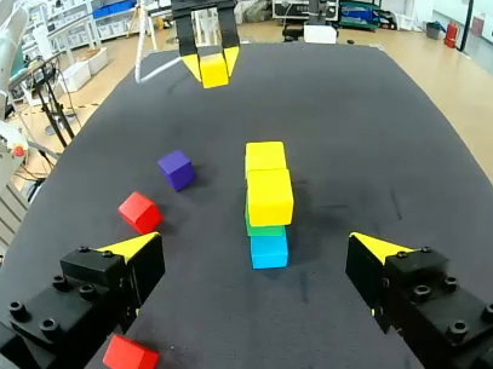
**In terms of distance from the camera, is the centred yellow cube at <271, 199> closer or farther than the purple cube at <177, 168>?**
closer

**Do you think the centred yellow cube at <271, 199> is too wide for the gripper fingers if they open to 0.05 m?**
nope

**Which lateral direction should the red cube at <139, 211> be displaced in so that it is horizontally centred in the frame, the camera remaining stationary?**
right

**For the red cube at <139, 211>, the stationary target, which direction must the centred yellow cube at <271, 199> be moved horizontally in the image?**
left

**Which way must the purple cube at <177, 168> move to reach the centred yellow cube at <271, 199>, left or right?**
right

